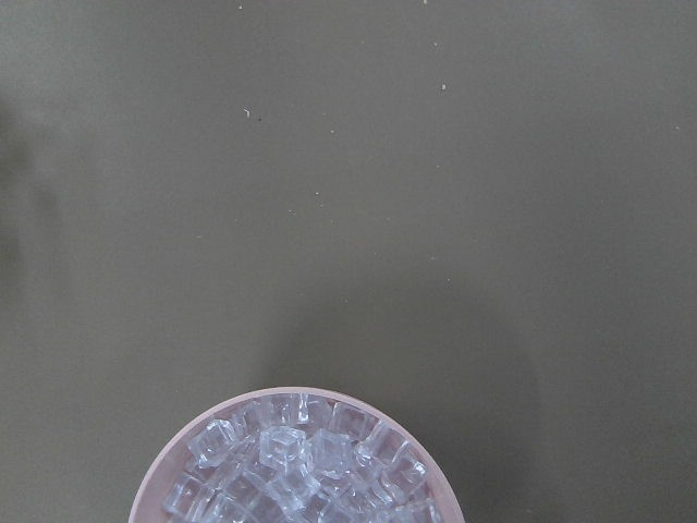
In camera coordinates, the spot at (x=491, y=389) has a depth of 379 mm.
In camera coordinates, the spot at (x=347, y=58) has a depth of 399 mm.
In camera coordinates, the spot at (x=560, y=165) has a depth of 383 mm.
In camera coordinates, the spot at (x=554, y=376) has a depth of 376 mm.
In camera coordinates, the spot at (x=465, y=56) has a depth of 392 mm.
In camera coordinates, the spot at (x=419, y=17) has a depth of 396 mm.
